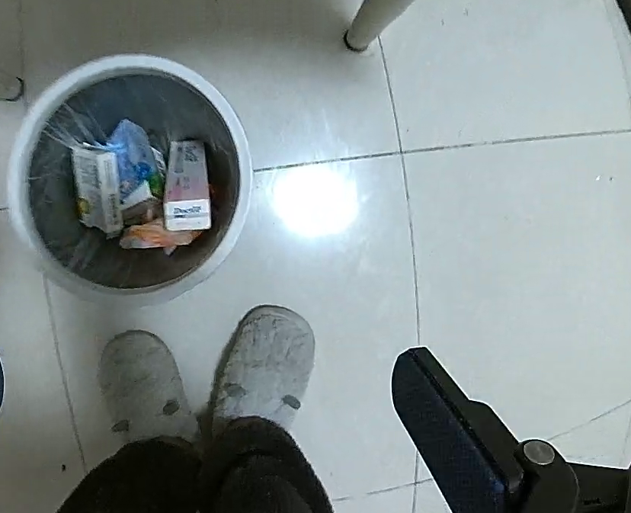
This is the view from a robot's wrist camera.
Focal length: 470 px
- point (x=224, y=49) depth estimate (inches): 25.7
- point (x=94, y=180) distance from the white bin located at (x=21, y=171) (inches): 3.8
